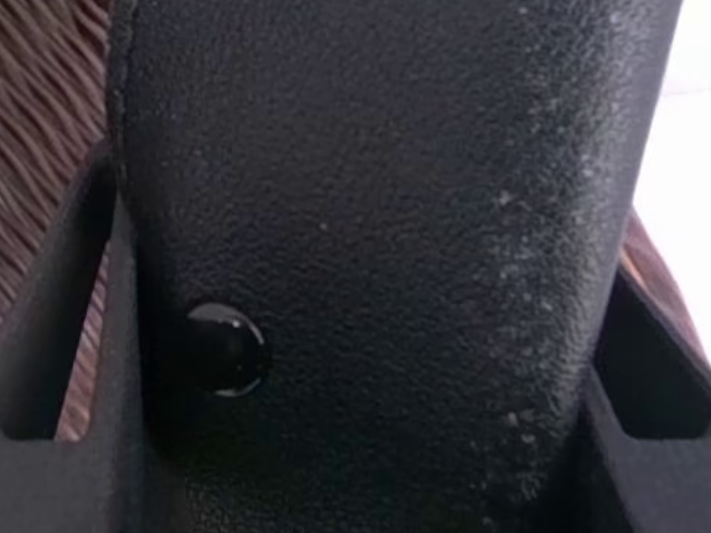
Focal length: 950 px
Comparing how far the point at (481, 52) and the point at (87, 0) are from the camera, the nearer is the point at (481, 52).
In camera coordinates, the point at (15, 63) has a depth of 219 millimeters.
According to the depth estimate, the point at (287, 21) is 74 millimeters from the camera.
